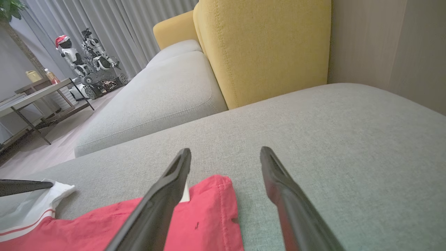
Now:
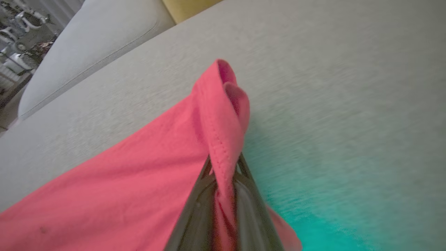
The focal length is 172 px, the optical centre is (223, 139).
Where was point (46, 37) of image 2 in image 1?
[110, 77]
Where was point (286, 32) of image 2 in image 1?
[329, 154]
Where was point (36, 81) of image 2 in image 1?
[99, 121]
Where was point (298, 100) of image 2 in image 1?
[342, 227]
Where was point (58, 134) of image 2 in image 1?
[123, 190]
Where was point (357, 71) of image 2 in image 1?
[392, 211]
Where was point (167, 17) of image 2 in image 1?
[219, 95]
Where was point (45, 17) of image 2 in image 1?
[115, 63]
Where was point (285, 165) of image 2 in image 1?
out of view
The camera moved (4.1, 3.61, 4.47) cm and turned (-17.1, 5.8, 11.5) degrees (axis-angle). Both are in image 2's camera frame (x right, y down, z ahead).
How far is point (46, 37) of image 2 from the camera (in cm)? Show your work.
Same point in image 1: (110, 77)
Lens distortion: too large to triangulate
Depth by eye ≈ 223.4 cm
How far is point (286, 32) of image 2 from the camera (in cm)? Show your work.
Same point in image 1: (329, 154)
Lens distortion: small
With the camera's turn undone = (329, 154) rotated by (17.1, -5.8, -11.5) degrees = (305, 83)
Parallax in y = 83 − 32 = 51 px
Pixels from centre = 83 − 139 = -56 px
Depth = (focal length × move down − pixels from centre × move ahead) / parallax = (172 × 3.61 − (-56) × 4.47) / 51 = (620.92 − (-250.32)) / 51 = 871.24 / 51 = 17.1 cm
